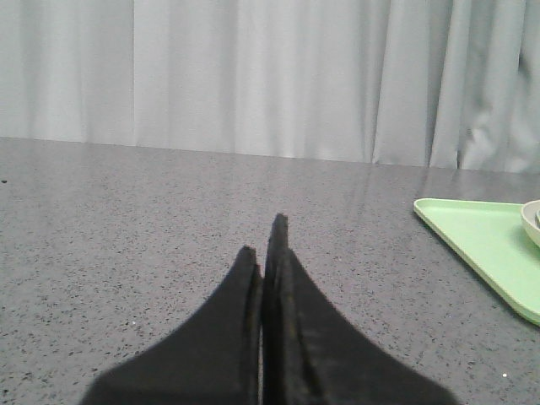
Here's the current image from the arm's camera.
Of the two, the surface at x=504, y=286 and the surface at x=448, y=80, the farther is the surface at x=448, y=80.
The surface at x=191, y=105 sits 74 cm from the camera.
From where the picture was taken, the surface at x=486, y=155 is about 79 cm away.
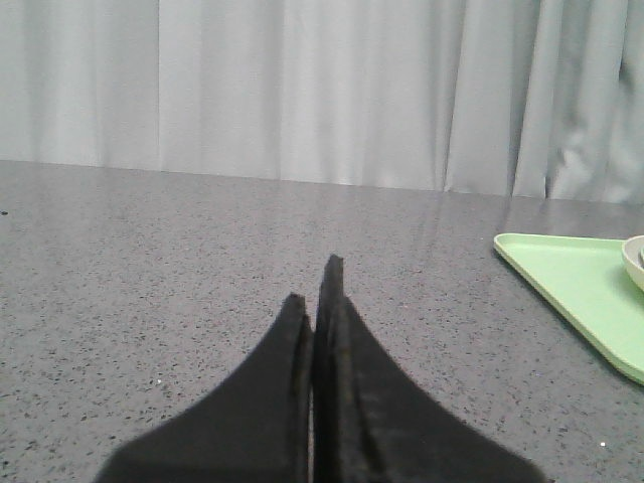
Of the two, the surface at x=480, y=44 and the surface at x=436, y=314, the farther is the surface at x=480, y=44.
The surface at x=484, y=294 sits 41 cm from the camera.
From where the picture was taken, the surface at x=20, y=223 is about 49 cm away.
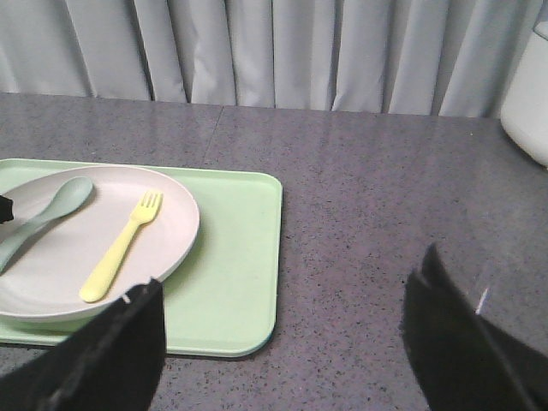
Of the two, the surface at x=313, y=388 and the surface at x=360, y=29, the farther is the surface at x=360, y=29.
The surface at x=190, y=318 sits 36 cm from the camera.
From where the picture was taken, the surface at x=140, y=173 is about 51 cm away.
